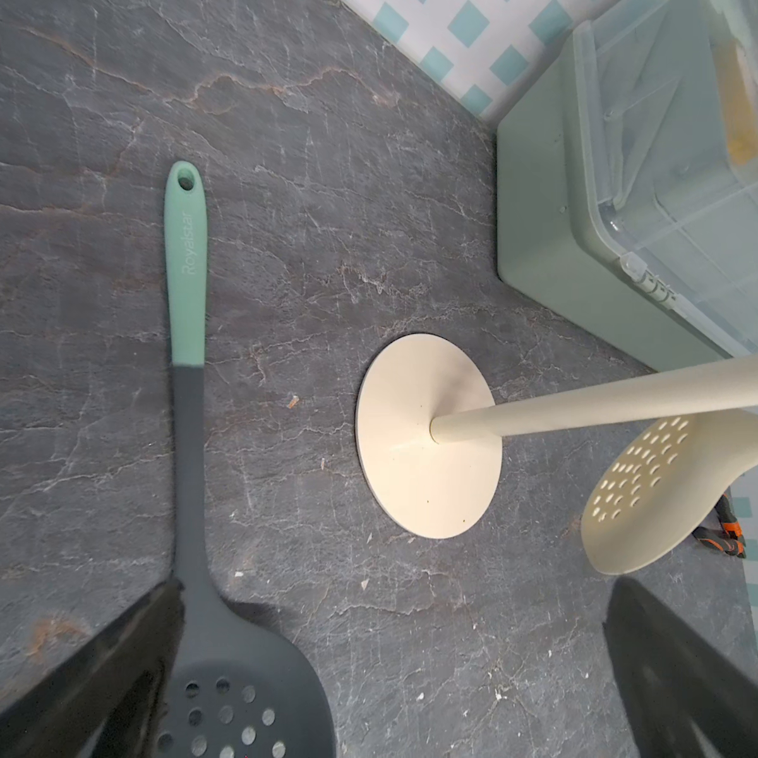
the cream slotted spoon near [677, 467] left/right of gripper	Right
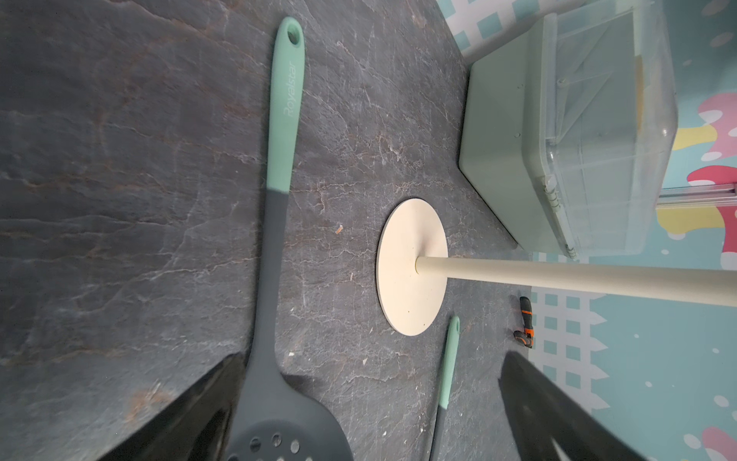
the mint handle near [288, 63] left/right of gripper	Left
